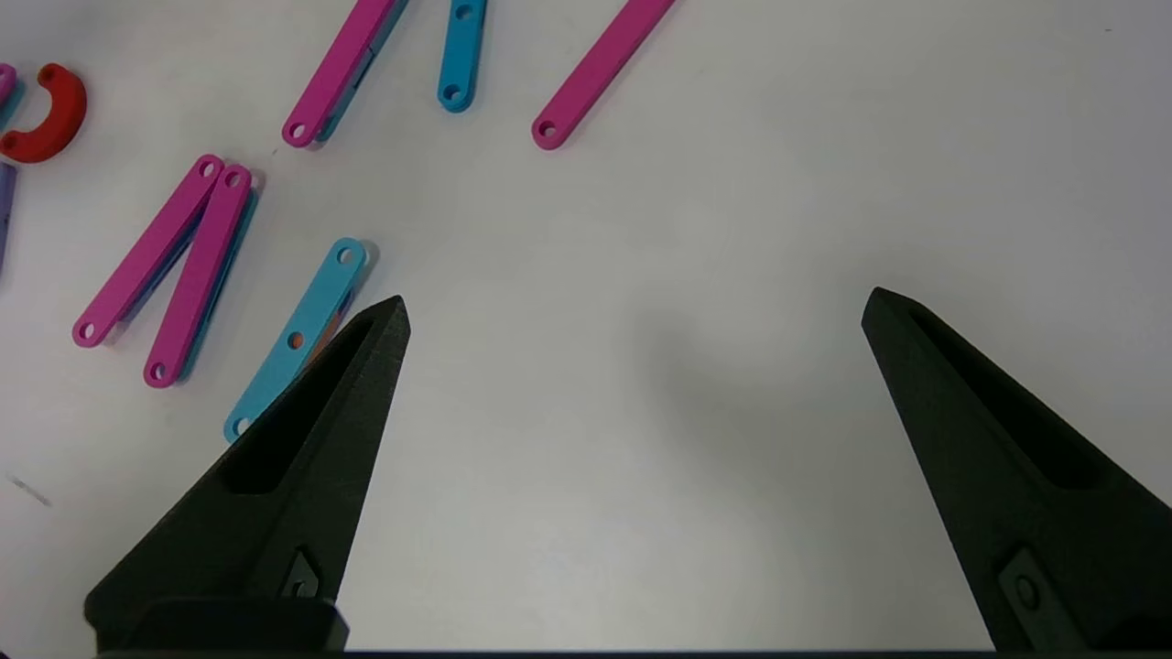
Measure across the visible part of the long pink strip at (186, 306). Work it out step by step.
Real size ~ 12.9 cm
Opposite edges: (156, 387), (241, 166)
Size in the image = sqrt((241 - 156)**2 + (387 - 166)**2) = 237 px
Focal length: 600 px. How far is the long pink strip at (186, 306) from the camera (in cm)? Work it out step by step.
Distance = focal length * real size / size in the image = 600 * 12.9 / 237 = 32.7 cm
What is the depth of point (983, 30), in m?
0.280
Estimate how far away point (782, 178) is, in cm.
28.3
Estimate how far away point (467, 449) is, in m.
0.283
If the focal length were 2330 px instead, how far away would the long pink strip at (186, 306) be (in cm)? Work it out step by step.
Distance = focal length * real size / size in the image = 2330 * 12.9 / 237 = 126.8 cm
